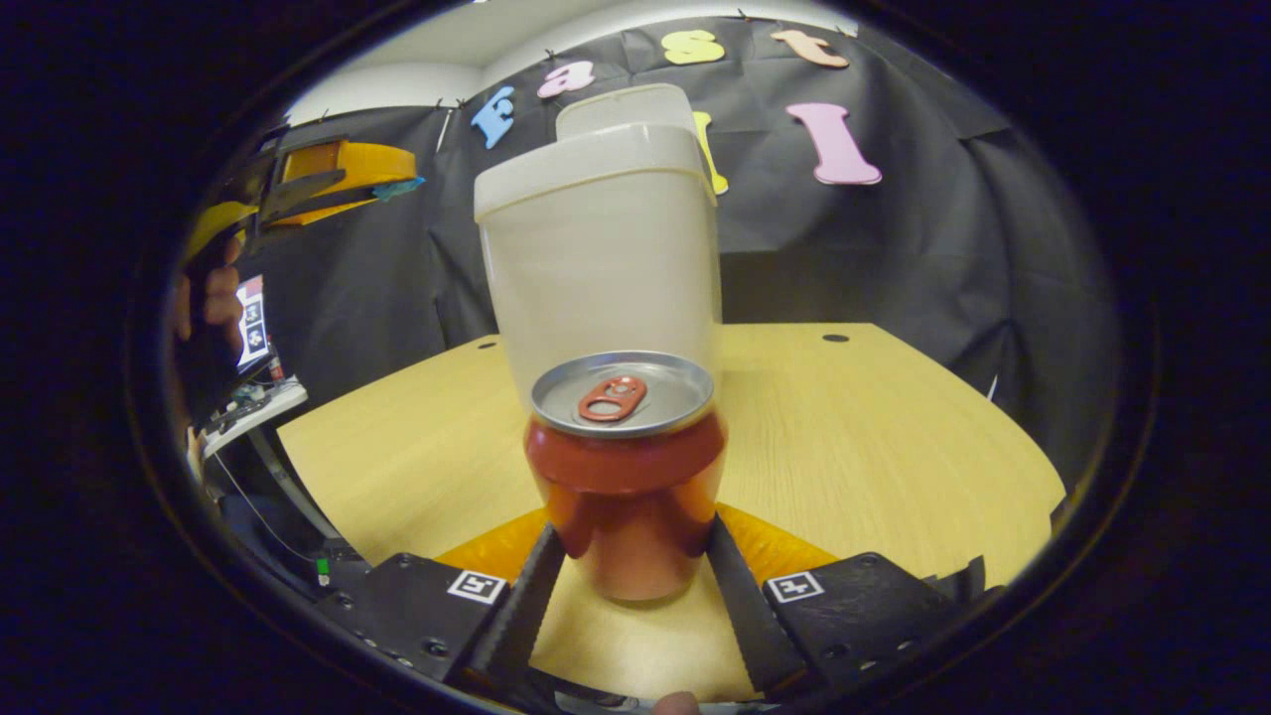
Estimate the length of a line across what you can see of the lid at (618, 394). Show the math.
Physical size ~ 5.3 cm
Edges: (531, 394), (711, 394)
Size in the image = 711 - 531 = 180 px
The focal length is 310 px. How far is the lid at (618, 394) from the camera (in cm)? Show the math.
Depth = focal length * physical size / size in the image = 310 * 5.3 / 180 = 9.1 cm
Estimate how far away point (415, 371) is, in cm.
65.7
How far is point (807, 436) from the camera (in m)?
0.253
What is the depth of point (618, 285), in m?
0.207
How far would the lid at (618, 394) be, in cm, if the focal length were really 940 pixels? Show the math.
Depth = focal length * physical size / size in the image = 940 * 5.3 / 180 = 27.7 cm
